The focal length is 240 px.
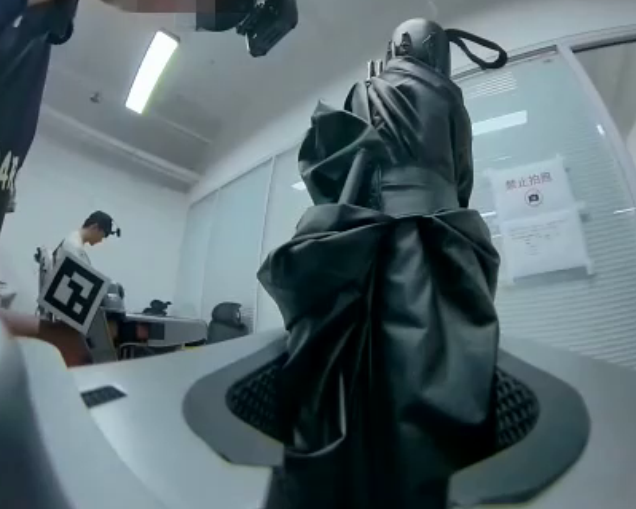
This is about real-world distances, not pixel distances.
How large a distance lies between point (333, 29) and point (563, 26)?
1.912 meters

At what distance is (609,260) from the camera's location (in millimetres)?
449

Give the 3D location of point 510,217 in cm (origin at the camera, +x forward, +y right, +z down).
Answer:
(71.9, 72.4, -11.9)

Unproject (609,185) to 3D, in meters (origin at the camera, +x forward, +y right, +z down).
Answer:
(0.440, 1.030, -0.205)

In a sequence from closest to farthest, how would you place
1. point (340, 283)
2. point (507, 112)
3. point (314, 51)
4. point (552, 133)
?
point (340, 283)
point (552, 133)
point (507, 112)
point (314, 51)

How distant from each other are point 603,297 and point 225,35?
11.181ft

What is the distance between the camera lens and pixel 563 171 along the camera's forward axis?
56.9cm

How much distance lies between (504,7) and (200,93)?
3.375 meters

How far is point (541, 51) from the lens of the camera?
23.04 inches

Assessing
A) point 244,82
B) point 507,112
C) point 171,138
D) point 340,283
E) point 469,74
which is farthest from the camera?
point 171,138

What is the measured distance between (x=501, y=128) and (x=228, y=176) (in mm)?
2586

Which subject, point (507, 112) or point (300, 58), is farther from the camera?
point (300, 58)

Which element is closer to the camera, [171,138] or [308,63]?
[308,63]

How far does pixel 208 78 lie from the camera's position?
8.129 feet

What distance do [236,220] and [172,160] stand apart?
6.928 feet

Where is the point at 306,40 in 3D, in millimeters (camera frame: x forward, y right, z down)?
(1854, -239, -2039)

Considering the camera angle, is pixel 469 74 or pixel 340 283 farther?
pixel 469 74

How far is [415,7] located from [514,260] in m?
1.983

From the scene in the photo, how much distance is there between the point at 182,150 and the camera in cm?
344.2

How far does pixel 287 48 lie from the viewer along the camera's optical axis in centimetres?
197.5

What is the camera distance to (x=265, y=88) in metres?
2.513

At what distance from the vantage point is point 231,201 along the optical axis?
95.66 inches

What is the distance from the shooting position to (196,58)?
2.190 meters
